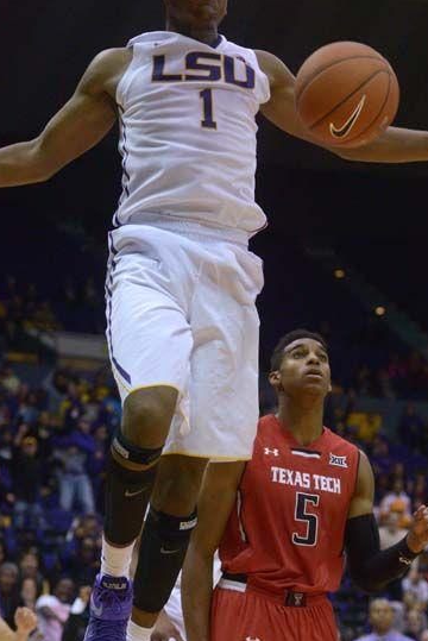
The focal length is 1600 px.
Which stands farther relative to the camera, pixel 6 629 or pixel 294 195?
pixel 294 195

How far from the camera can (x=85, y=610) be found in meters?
12.5

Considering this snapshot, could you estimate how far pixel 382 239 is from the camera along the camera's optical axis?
30084mm

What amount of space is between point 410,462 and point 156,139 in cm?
1965

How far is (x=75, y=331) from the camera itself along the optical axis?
26975 millimetres

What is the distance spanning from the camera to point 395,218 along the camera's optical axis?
93.5 feet

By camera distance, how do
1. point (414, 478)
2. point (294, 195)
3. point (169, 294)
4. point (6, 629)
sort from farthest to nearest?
point (294, 195)
point (414, 478)
point (6, 629)
point (169, 294)

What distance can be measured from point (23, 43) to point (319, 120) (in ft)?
63.5

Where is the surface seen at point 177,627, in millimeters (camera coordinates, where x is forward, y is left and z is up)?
(7223, 164, -1389)

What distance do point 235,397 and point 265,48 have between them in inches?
769

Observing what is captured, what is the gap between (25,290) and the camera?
27.3 metres

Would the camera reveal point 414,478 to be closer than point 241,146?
No

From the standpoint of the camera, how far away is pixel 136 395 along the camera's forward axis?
5.08 metres

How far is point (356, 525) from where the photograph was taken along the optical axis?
20.7 ft

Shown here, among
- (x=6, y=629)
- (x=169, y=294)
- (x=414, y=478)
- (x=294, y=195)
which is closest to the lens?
(x=169, y=294)

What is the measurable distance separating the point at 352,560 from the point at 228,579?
0.54 meters

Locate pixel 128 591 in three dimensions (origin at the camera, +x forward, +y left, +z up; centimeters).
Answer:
(540, 29, -92)

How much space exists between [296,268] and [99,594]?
84.9ft

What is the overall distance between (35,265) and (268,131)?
4.95 meters

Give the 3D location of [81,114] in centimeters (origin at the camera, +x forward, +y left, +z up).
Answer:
(569, 47, 73)

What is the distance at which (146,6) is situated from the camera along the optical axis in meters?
24.2

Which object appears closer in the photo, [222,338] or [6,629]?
[222,338]

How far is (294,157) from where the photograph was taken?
27.5m
